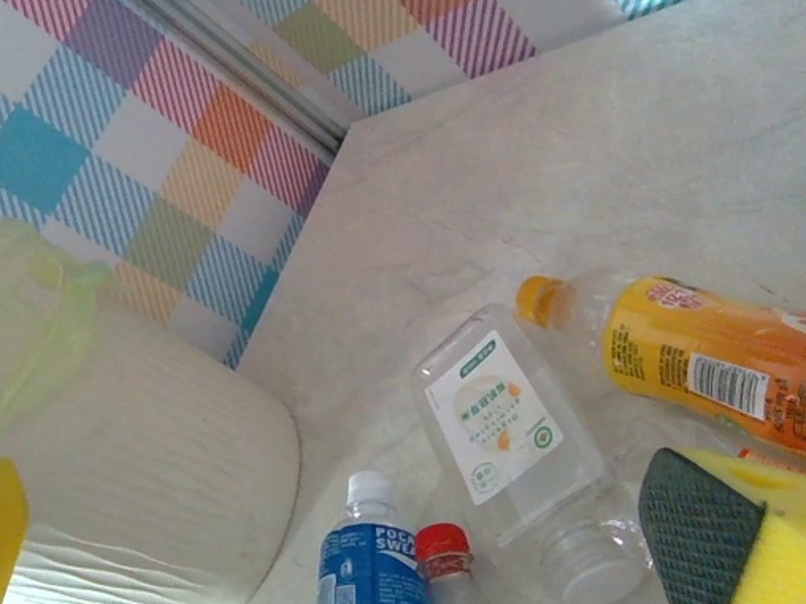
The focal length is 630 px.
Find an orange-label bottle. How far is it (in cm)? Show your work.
Pixel: (754, 366)
Edges: (714, 416), (759, 306)
Span in the image = √((759 - 714)² + (416 - 306)²) = 119 px
Real span ≈ 5.1 cm
Distance from the camera = focal length · real span / span in the image = 630 · 5.1 / 119 = 27.0 cm
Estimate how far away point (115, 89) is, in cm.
71.7
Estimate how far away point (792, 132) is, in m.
0.35
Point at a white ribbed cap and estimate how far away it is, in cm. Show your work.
Pixel: (367, 485)
Edges: (348, 488), (392, 488)
Span in the image = 392 - 348 = 44 px
Real span ≈ 2.9 cm
Distance from the camera = focal length · real span / span in the image = 630 · 2.9 / 44 = 41.5 cm
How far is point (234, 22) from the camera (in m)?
0.75
